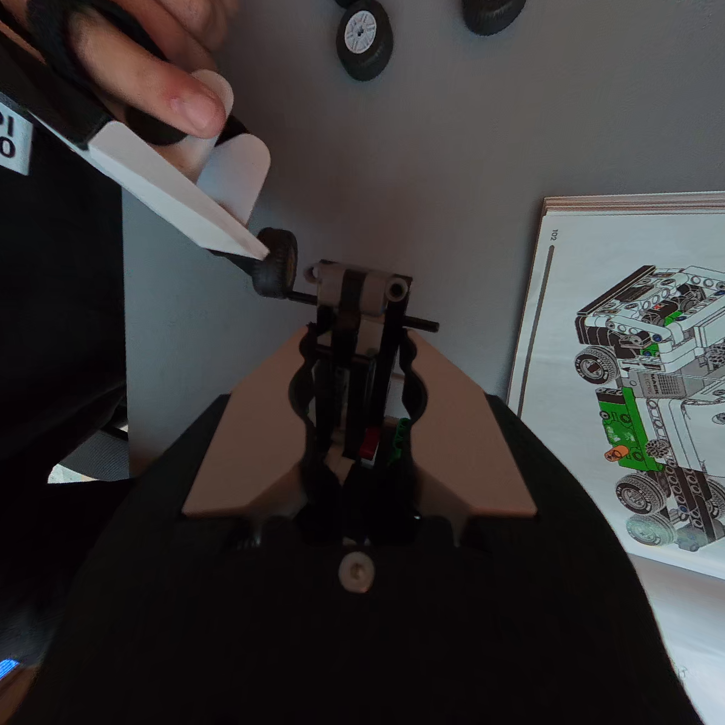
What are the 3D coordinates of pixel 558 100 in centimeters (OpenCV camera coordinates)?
(9.7, -13.0, 15.1)

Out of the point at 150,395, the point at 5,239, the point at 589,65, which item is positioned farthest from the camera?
the point at 150,395

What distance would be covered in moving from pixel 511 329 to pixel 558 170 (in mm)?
84

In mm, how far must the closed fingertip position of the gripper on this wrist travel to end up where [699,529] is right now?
198

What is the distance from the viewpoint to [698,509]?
15.3 centimetres

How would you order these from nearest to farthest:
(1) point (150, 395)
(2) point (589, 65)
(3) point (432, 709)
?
(3) point (432, 709) < (2) point (589, 65) < (1) point (150, 395)

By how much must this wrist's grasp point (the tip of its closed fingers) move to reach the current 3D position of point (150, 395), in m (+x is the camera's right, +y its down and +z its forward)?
(-0.212, 0.048, 0.153)

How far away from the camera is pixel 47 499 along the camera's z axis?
0.997 ft

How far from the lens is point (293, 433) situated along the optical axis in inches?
3.15

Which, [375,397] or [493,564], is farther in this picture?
[375,397]

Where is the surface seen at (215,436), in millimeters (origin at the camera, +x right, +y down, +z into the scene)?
(-38, 19, 79)

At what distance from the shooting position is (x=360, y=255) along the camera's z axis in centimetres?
20.3

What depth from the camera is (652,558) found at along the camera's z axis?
17.2 cm

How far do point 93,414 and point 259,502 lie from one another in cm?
43.1

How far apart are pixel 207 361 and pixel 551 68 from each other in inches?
11.68

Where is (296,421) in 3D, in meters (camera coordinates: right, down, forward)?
(-0.018, 0.016, 0.083)

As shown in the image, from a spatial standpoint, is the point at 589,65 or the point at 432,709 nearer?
the point at 432,709

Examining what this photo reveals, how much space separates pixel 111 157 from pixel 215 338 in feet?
0.556

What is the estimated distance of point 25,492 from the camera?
11.46 inches

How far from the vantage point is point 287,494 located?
0.068 m

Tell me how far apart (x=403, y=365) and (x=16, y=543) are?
382 millimetres

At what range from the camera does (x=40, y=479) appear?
12.30 inches

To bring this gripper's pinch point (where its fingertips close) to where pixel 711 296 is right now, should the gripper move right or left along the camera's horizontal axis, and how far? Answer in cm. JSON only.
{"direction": "right", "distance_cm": 16.7}

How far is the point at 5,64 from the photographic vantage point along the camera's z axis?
0.312 feet

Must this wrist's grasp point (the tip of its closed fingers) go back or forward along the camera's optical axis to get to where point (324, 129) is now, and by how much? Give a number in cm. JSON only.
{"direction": "forward", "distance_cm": 4.0}

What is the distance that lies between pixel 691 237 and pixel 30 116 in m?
0.296

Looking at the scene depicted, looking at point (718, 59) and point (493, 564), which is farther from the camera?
point (718, 59)
